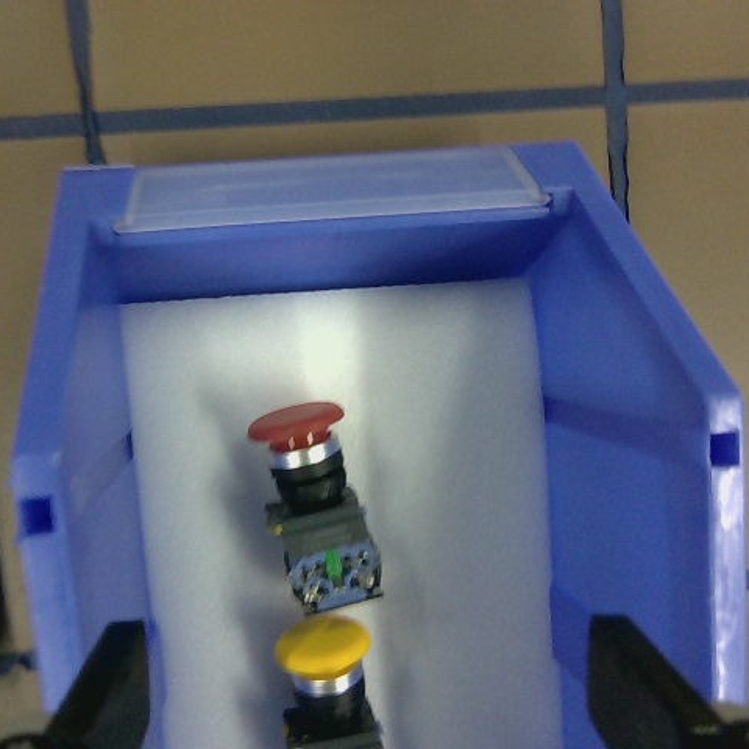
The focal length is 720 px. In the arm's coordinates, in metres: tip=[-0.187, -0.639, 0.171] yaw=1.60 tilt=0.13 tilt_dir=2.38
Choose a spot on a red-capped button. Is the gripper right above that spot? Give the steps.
Red-capped button: at (295, 428)
Spot straight below the gripper: (318, 531)
Offset right in the picture ≈ -0.008 m
Offset up in the picture ≈ 0.038 m
Picture right, in the arm's axes = (cos(yaw), sin(yaw)) = (cos(1.60), sin(1.60)) = (-0.029, 1.000)
Picture up, in the arm's axes = (-sin(yaw), cos(yaw)) = (-1.000, -0.029)
Move = offset right · picture right + offset up · picture up = -0.008 · (-0.029, 1.000) + 0.038 · (-1.000, -0.029) = (-0.038, -0.009) m
Goal = tip + move = (-0.187, -0.639) + (-0.038, -0.009) = (-0.225, -0.648) m
Length of the move = √((-0.038)² + (-0.009)²) = 0.039 m
Lined up (within 0.02 m)? 0.039 ≥ 0.02, so no
